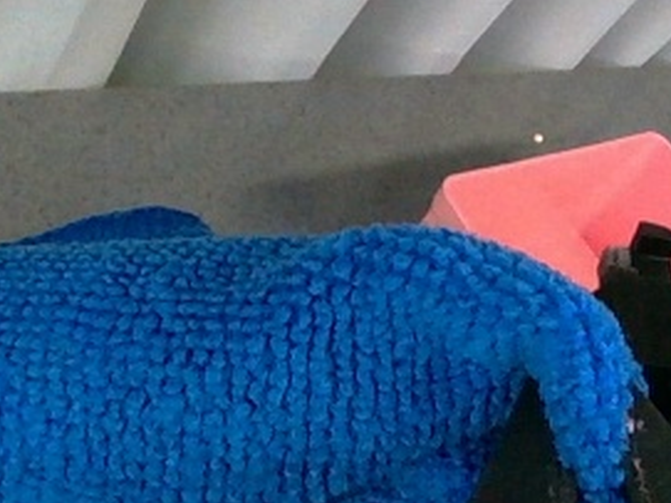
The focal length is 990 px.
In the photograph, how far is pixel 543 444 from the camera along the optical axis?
0.082m

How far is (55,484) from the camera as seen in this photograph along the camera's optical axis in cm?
11.3

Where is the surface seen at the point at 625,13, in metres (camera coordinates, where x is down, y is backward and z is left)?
(-0.208, -0.831, -0.252)

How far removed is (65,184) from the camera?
53.1 cm

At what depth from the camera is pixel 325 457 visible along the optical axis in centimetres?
10.4

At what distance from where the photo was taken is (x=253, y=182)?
1.972 feet

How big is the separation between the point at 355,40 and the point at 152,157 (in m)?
0.208

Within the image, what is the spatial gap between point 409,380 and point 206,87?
55.7 cm

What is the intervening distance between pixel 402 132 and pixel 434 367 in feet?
2.035

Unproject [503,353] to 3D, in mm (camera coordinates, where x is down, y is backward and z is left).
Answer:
(9, -91, -16)

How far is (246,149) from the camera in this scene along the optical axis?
2.020 feet

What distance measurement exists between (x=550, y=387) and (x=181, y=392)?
0.139 feet

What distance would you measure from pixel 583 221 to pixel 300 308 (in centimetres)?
63.2

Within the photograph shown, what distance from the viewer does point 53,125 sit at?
0.554m

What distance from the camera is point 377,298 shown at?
101 mm

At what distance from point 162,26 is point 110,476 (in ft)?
1.790

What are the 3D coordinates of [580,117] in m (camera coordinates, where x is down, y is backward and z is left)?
(-0.119, -0.858, -0.218)

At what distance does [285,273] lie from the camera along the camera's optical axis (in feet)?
0.361
